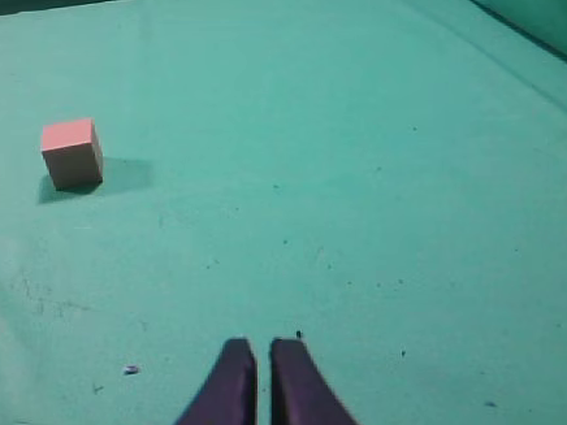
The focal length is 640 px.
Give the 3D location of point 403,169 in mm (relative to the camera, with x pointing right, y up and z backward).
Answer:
(73, 26, -387)

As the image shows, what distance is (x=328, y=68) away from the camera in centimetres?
50.0

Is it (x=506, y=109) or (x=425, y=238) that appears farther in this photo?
(x=506, y=109)

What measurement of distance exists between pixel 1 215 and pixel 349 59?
28.3 centimetres

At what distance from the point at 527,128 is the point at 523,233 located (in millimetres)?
104

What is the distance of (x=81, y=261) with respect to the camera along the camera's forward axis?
0.346 meters

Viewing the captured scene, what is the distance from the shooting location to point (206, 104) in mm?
474

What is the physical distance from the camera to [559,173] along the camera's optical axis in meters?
0.372

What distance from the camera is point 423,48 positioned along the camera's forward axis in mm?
510

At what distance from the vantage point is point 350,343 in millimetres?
287

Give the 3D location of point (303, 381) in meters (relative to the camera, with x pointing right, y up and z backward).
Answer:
(0.003, -0.026, -0.097)

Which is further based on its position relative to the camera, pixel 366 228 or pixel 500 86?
pixel 500 86

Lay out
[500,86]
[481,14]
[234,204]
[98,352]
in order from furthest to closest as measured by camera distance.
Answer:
[481,14], [500,86], [234,204], [98,352]

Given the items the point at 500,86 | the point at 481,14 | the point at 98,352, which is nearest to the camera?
the point at 98,352

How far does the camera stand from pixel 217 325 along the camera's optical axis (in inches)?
11.88

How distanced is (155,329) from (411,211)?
153mm

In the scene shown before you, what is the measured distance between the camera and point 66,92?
20.06 inches

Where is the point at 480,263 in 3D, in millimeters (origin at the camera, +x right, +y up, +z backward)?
(97, -25, -320)

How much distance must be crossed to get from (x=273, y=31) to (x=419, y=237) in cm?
29.6

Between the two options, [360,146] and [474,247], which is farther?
[360,146]

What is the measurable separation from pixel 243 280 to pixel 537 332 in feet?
0.453

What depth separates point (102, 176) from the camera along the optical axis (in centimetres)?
40.6

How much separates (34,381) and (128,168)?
167 mm
